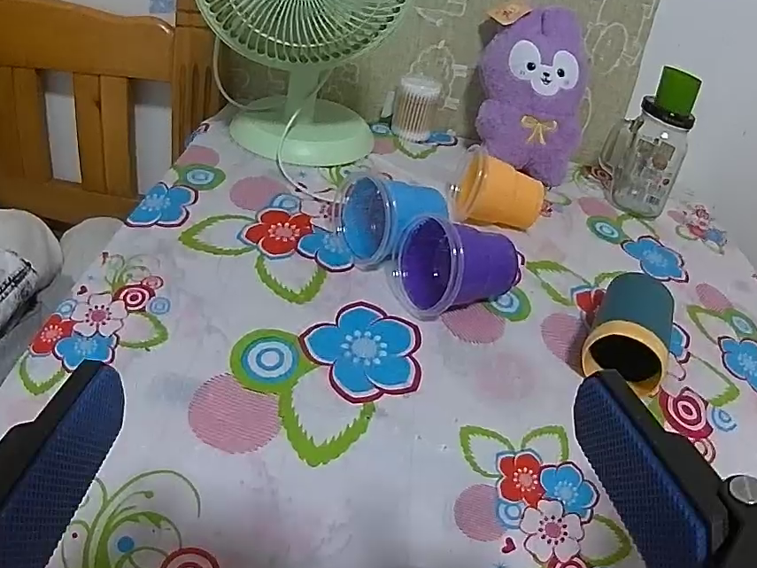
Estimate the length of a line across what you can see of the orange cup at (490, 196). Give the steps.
Actual size ≈ 8.9 cm
Endpoints: (459, 180), (536, 220)
Size in pixels = √((536 − 459)² + (220 − 180)²) = 87 px
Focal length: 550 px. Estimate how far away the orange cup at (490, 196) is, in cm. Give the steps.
Distance = focal length × actual size / size in pixels = 550 × 8.9 / 87 = 56.3 cm
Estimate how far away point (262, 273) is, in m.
0.429
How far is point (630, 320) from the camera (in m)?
0.346
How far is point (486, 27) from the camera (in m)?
0.675
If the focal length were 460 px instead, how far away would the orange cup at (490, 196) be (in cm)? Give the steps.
Distance = focal length × actual size / size in pixels = 460 × 8.9 / 87 = 47.1 cm
